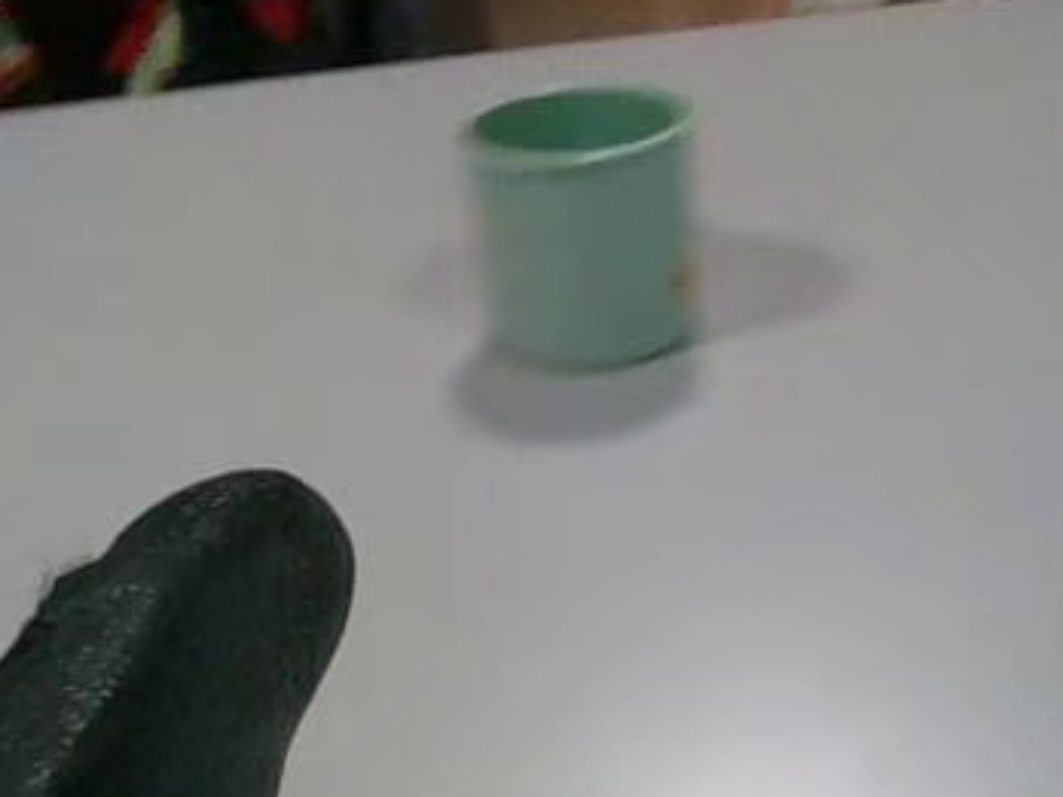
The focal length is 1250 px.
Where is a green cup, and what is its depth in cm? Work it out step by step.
Location: (588, 221)
Edges: (480, 232), (693, 226)
Size in the image = √((693 - 480)² + (232 - 226)²) = 213 px
True size ≈ 6.6 cm
Depth = focal length · true size / size in the image = 1250 · 6.6 / 213 = 38.7 cm
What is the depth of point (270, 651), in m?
0.086
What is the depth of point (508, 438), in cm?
36.7
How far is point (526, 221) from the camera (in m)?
0.365
